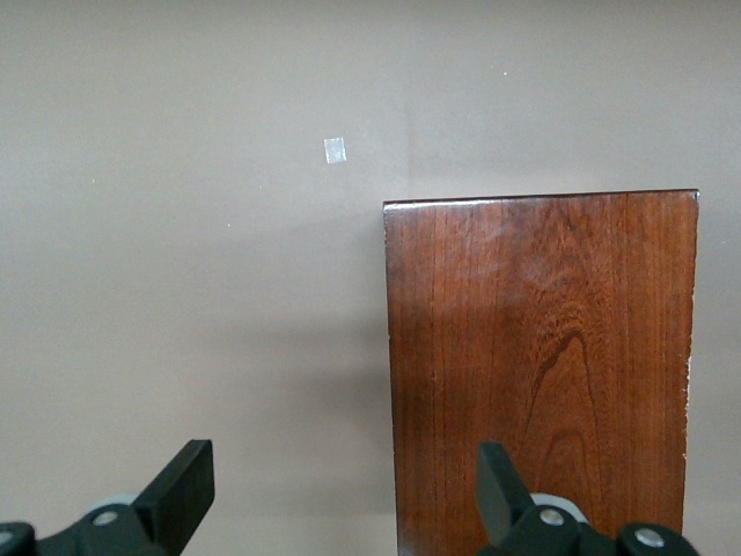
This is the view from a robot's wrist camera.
Q: left or right to line up w/ the reddish-brown wooden box at (544, 371)?
A: Hmm, right.
Q: how far is the reddish-brown wooden box at (544, 371) in front of gripper along the direction its pointing
A: Close to 0.214 m.
